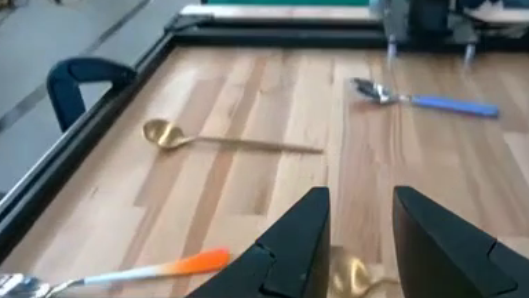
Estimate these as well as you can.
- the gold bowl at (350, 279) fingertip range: 21.5 cm
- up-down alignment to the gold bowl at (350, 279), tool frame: down by 14.6 cm
